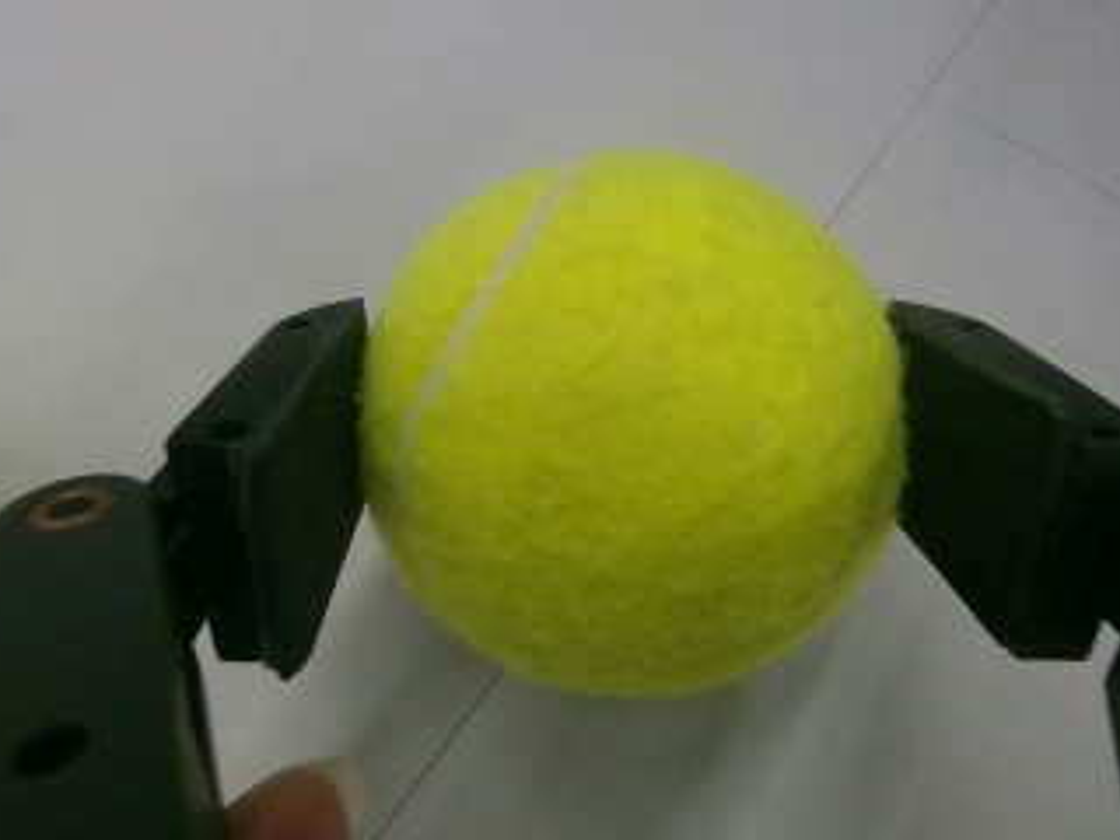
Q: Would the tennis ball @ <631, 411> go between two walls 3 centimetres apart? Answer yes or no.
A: no
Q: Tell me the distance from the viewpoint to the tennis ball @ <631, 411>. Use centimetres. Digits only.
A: 7.7
